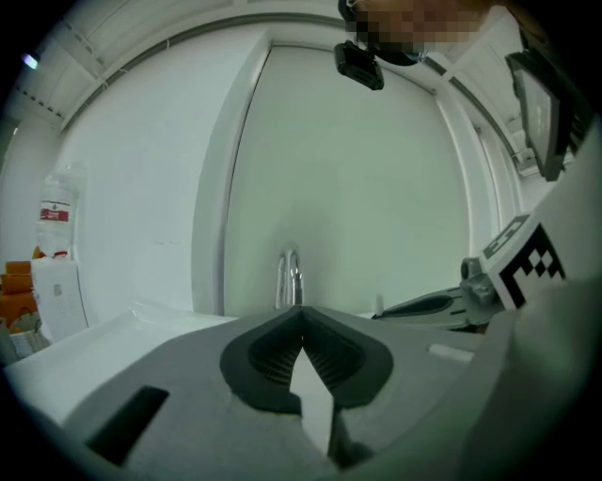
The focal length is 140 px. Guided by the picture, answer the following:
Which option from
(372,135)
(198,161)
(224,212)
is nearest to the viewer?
(198,161)

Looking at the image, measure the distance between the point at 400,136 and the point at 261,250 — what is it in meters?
0.928

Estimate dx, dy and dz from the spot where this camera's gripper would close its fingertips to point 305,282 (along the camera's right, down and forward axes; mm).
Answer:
(6, 105, 396)

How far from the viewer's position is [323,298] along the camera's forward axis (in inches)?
20.13

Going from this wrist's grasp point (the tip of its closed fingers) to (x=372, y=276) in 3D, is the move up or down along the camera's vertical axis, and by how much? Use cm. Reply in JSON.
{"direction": "down", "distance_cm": 10.0}

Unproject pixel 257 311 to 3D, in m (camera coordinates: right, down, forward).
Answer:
(-0.163, 0.268, 0.481)

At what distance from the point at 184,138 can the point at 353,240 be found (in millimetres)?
703

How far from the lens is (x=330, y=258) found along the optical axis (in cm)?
52.1

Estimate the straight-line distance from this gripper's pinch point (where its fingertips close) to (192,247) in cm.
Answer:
37.3

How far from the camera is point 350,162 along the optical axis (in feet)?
1.797

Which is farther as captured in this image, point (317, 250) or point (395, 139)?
point (395, 139)

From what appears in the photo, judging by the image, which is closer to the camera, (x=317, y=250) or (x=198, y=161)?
(x=198, y=161)

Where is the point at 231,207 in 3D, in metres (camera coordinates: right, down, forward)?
(-0.259, -0.120, 0.492)

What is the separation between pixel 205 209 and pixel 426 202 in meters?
0.975

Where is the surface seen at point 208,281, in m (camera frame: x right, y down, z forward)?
(-0.302, 0.137, 0.404)

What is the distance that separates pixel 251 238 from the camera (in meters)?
0.496

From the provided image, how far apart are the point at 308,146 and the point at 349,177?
0.217m

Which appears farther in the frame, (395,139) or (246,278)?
(395,139)

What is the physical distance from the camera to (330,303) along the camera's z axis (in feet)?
1.677

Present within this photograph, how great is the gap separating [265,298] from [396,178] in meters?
0.778

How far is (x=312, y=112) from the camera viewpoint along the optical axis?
1.777ft

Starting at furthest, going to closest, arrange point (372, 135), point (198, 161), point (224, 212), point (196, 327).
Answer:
point (372, 135)
point (224, 212)
point (198, 161)
point (196, 327)

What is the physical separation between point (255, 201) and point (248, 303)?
0.381m

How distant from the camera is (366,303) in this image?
52.8cm

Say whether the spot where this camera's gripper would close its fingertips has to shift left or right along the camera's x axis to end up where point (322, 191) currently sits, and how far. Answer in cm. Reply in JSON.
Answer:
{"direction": "right", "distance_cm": 7.2}

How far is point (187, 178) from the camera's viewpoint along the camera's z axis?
326 millimetres

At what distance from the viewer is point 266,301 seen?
1.603 ft
